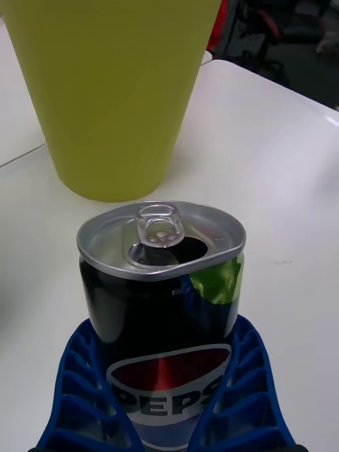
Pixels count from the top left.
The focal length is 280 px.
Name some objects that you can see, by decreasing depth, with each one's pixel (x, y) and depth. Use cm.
1. black office chair: [279, 22], 171.4 cm
2. yellow-green plastic cup: [110, 82], 22.7 cm

